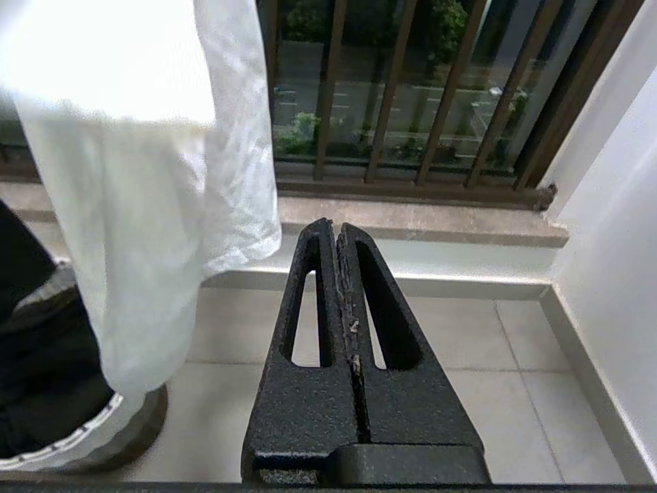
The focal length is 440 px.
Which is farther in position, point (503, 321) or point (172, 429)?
point (503, 321)

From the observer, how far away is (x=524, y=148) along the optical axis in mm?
1164

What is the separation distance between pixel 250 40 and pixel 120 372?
12.86 inches

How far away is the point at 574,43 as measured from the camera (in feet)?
3.220

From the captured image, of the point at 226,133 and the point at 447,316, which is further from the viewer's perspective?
the point at 447,316

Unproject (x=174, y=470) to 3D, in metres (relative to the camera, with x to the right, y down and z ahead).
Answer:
(-0.327, 0.473, 0.899)

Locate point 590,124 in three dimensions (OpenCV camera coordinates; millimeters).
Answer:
(590, -276, 1033)

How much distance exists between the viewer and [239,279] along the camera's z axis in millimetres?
1215

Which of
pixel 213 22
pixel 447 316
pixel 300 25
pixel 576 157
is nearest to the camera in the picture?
pixel 213 22

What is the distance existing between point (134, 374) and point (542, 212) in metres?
1.106

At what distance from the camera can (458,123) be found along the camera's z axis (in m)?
1.100

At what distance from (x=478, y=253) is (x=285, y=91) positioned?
66.7 centimetres

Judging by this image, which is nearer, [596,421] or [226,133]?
[226,133]

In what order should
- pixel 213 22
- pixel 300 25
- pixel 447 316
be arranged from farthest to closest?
pixel 447 316, pixel 300 25, pixel 213 22

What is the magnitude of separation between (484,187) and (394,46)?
17.27 inches

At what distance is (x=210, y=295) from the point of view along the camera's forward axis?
1222 mm

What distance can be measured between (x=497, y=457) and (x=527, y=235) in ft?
1.736

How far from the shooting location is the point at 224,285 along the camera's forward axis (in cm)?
123.2

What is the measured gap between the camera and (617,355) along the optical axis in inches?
41.75

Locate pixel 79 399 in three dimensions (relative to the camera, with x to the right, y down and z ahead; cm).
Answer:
(-38.2, 23.4, 63.9)

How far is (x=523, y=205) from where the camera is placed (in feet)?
3.862

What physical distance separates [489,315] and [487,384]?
221 mm

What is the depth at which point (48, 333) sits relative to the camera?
2.445 feet
